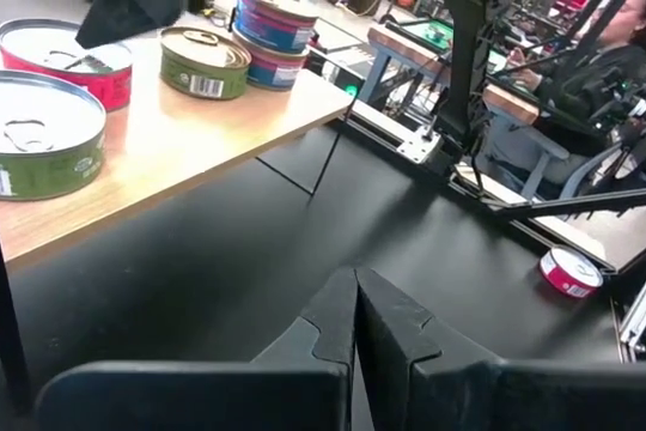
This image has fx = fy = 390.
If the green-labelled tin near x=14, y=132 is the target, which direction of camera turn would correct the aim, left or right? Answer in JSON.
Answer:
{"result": "left"}
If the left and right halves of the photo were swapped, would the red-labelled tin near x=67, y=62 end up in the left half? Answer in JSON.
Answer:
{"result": "no"}
